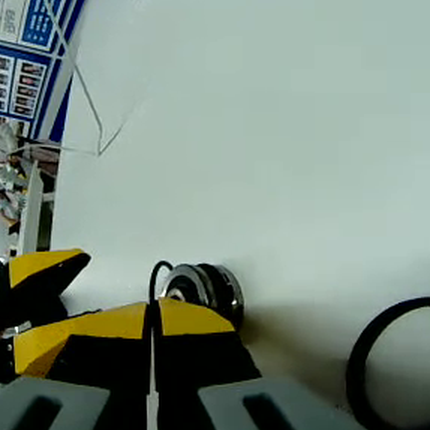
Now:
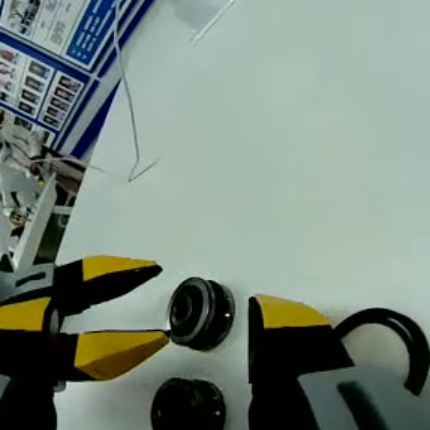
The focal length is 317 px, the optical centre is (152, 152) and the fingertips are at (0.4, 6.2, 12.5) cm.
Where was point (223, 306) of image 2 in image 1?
[226, 294]
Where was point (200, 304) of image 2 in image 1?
[196, 294]
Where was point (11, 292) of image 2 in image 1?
out of view
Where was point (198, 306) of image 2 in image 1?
[195, 296]
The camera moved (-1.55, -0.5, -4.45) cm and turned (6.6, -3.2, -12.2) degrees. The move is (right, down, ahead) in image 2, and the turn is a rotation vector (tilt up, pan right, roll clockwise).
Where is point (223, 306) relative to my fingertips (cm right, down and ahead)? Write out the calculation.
Match in image 1: (226, 294)
Lens distortion: too large to triangulate
Depth ≈ 15.3 cm
Right of the camera ≈ 3.8 cm
Down from the camera ≈ 8.3 cm
Offset = (right, down, depth) − fingertips = (3.8, 8.3, 15.3) − (0.4, 6.2, 12.5) = (3.4, 2.1, 2.8) cm
Between the fingers? no
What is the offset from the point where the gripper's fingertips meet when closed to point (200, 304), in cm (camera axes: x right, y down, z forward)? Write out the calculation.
Match in image 1: (196, 294)
Lens distortion: too large to triangulate
Depth ≈ 15.5 cm
Right of the camera ≈ 2.5 cm
Down from the camera ≈ 8.2 cm
Offset = (right, down, depth) − fingertips = (2.5, 8.2, 15.5) − (0.4, 6.2, 12.5) = (2.1, 2.0, 3.0) cm
Between the fingers? no
